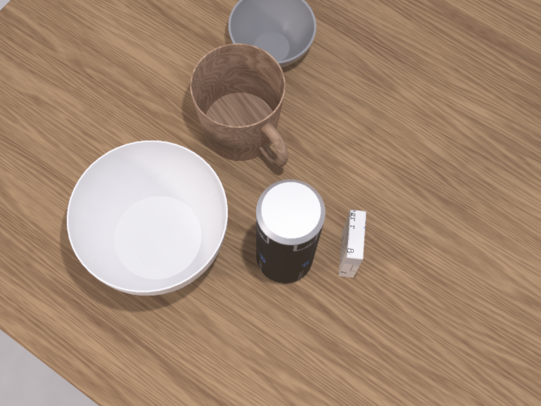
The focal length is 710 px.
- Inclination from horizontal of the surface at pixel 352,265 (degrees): 90
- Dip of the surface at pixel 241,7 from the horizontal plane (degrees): 74
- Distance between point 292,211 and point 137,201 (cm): 20
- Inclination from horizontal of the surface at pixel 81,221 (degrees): 74
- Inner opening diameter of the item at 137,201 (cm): 13
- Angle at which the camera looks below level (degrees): 70
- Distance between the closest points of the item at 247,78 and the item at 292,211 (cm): 5
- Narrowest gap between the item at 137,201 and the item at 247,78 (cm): 3
